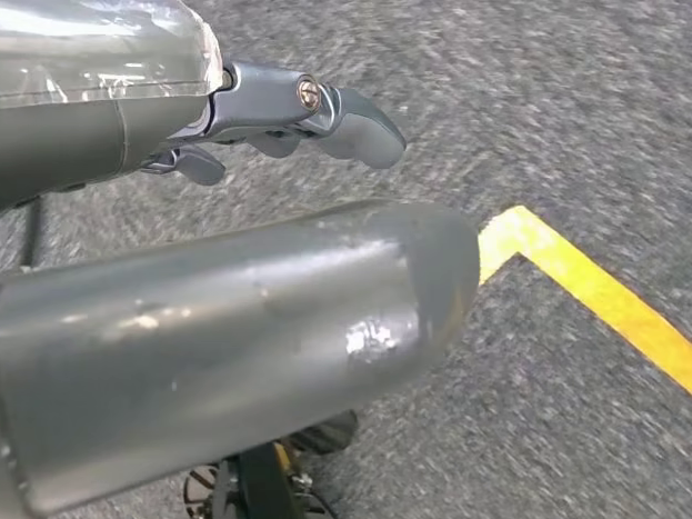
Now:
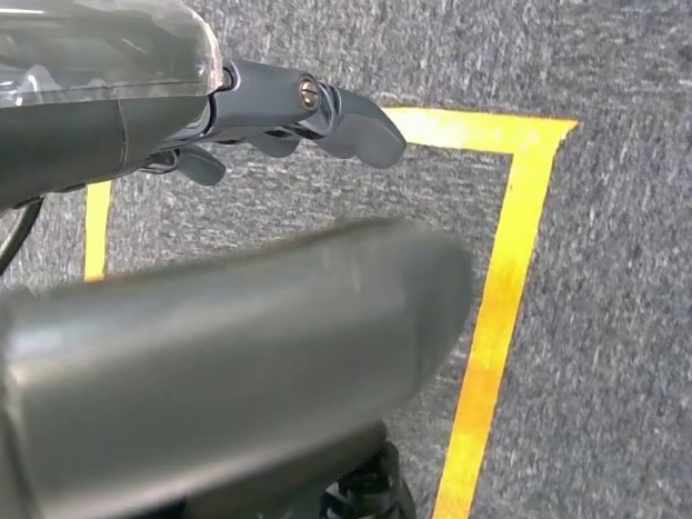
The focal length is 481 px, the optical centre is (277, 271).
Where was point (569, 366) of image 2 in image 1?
out of view
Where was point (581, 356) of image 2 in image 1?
out of view
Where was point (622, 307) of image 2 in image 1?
out of view
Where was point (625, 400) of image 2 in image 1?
out of view
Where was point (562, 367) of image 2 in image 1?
out of view
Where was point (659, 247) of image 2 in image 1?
out of view
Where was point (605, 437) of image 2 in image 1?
out of view
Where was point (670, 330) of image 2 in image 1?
out of view
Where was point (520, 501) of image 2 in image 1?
out of view
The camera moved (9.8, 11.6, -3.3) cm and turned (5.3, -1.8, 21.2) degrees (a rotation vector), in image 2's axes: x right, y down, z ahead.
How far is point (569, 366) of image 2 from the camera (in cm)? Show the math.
Match in image 1: out of view, so can't triangulate
Estimated depth ≈ 30.5 cm
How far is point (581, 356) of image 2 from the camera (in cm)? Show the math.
Match in image 1: out of view, so can't triangulate
Estimated depth ≈ 30.1 cm
